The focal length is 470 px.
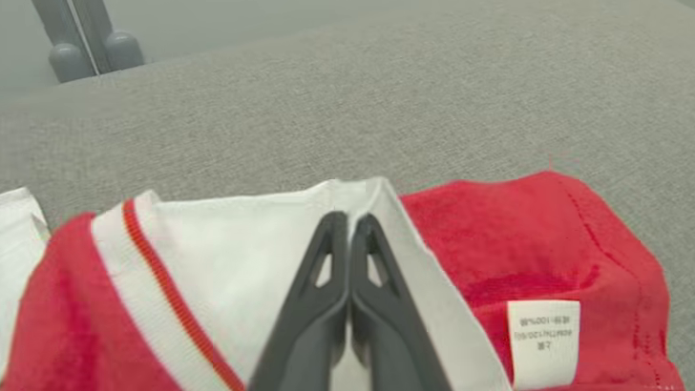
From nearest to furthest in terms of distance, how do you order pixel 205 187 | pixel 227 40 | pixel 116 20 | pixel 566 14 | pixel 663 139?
pixel 205 187 < pixel 663 139 < pixel 566 14 < pixel 116 20 < pixel 227 40

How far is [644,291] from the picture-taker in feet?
0.610

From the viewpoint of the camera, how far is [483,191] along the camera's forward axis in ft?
0.620

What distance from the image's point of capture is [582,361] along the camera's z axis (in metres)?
0.173

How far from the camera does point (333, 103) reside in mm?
314

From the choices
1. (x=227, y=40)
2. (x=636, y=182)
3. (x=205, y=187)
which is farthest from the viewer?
(x=227, y=40)

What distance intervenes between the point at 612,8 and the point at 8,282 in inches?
21.17

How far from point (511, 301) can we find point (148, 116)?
0.244 meters

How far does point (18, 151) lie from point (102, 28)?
0.383 meters

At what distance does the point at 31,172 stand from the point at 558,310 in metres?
0.274

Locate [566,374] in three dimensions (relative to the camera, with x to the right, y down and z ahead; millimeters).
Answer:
(77, 63, 164)

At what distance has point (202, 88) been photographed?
0.325 m

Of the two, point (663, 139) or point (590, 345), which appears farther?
point (663, 139)

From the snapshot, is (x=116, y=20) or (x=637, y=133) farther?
(x=116, y=20)

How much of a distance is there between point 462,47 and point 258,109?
0.180 metres

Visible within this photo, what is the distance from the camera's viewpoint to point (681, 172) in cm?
29.6

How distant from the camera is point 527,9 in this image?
17.51 inches

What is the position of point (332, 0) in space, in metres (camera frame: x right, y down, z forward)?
(-0.024, -0.300, 0.716)

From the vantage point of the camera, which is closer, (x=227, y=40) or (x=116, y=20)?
(x=116, y=20)

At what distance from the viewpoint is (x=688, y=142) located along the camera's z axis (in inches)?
12.52

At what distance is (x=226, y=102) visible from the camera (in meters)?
0.310

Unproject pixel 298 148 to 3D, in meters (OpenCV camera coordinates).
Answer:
(-0.030, -0.028, 0.279)

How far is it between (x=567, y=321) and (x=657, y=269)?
0.056 metres
